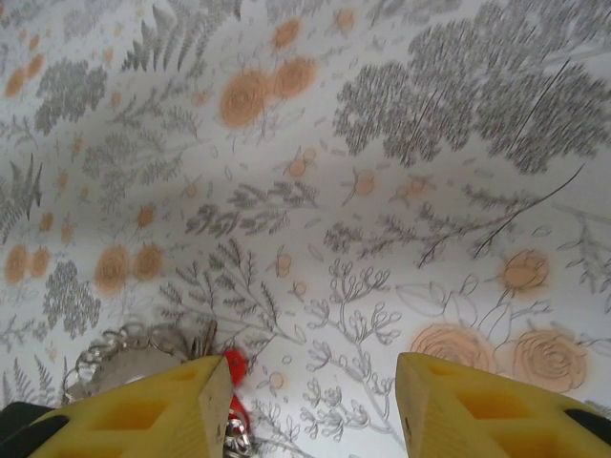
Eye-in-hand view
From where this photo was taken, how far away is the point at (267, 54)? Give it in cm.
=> The point at (267, 54) sits about 27.2 cm away.
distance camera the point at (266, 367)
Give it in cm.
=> About 22.1 cm.
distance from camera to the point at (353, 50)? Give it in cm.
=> Around 23.9 cm.
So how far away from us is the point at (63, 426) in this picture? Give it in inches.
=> The camera is 2.4 in from the point at (63, 426).
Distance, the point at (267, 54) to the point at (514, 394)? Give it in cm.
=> 26.7 cm or so.
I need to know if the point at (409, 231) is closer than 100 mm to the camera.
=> no
